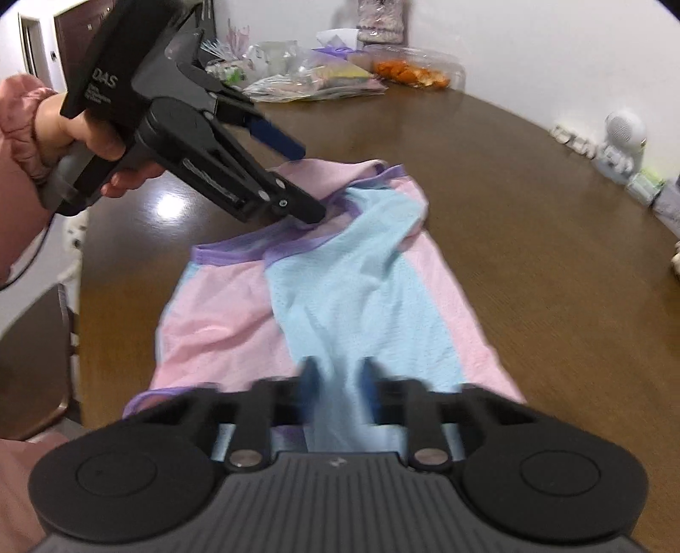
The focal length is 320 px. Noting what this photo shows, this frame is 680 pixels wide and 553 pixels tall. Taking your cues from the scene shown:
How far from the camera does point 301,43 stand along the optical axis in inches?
43.74

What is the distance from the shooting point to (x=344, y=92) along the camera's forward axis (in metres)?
0.530

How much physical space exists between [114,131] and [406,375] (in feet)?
0.706

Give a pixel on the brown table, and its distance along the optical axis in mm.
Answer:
(510, 212), 288 mm

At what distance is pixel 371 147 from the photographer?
37.9 centimetres

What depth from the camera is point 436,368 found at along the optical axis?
0.162 metres

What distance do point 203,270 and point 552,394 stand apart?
258 mm

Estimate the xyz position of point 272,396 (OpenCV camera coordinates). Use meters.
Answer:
(-0.020, 0.030, 0.085)

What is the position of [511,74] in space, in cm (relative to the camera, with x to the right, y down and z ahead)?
(37.7, -47.8, 50.6)

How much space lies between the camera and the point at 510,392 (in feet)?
0.538

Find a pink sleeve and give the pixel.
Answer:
(21, 126)

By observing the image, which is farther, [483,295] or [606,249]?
[606,249]

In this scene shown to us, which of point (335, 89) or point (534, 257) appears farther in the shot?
point (335, 89)

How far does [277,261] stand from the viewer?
224 millimetres

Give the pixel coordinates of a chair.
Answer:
(38,361)

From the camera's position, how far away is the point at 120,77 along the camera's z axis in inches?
4.04

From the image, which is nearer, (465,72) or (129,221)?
(129,221)

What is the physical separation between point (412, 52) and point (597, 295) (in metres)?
0.753

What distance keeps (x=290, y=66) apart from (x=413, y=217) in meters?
0.525

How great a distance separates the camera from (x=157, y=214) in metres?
0.296
